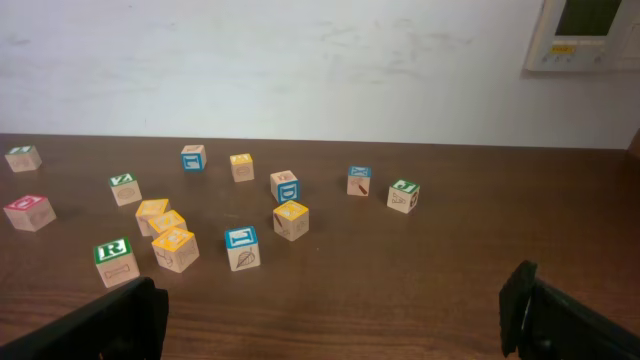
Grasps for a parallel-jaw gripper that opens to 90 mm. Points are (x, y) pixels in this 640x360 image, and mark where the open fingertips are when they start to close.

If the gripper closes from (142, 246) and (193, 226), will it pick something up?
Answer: Yes

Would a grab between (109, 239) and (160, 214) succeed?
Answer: No

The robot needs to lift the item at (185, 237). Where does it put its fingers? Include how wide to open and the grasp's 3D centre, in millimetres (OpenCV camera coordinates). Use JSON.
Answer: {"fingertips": [[145, 247], [193, 228]], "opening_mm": 54, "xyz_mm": [-166, 66, 365]}

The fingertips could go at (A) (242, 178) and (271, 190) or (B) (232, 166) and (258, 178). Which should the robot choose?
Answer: B

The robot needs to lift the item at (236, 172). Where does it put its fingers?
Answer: [[227, 166], [242, 184]]

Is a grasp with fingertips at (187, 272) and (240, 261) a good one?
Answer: No

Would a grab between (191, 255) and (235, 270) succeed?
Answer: No

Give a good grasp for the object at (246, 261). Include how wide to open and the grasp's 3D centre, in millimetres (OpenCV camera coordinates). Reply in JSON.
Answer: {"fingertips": [[218, 260], [267, 249]], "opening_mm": 52, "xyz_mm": [-78, 80, 342]}

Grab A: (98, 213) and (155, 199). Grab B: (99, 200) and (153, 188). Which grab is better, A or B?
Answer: B

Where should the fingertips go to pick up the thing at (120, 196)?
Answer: [[102, 198], [151, 190]]

